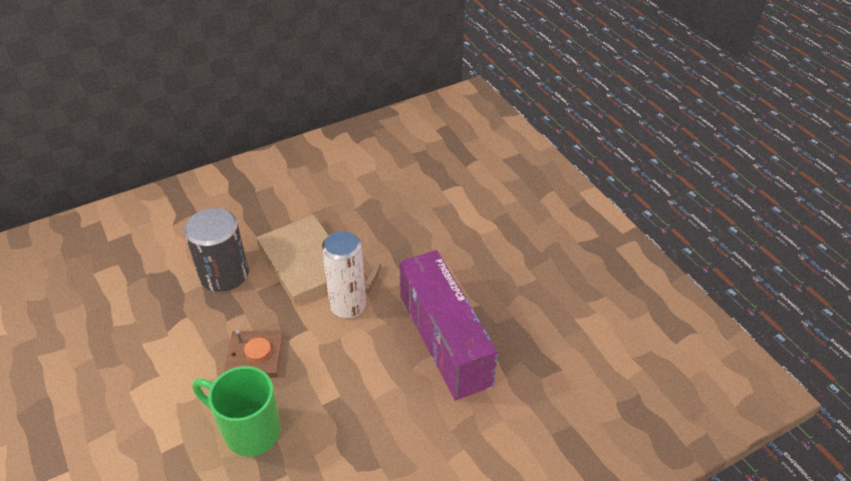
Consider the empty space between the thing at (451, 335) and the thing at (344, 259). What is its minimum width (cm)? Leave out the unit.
5
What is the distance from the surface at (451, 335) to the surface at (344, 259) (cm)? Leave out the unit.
17
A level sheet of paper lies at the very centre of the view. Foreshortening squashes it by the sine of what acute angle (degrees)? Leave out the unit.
46
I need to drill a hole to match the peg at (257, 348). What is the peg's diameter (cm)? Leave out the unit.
3
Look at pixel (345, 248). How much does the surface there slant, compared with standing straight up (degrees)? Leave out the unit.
90
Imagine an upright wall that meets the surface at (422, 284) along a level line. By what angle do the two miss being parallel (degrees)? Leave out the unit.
90
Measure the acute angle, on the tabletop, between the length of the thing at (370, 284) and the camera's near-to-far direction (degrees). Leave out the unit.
18
